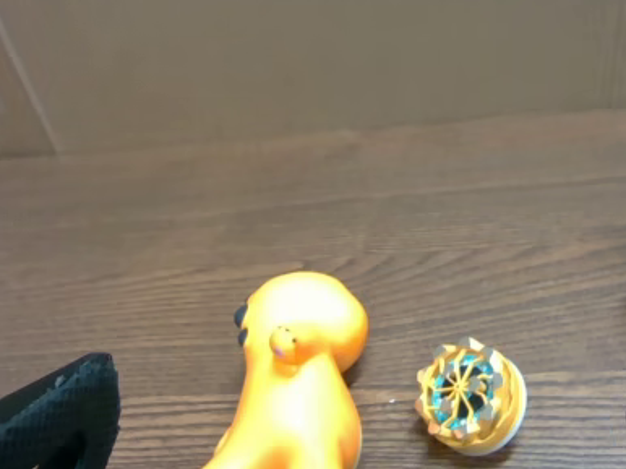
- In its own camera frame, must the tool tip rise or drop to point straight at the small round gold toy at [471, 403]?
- Down.
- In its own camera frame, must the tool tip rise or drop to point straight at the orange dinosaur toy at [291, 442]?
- Down.
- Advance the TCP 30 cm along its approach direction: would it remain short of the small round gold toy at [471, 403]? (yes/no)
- No.
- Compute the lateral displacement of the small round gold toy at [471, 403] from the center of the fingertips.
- 4 cm right.
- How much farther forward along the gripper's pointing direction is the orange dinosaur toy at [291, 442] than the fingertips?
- About 7 cm.
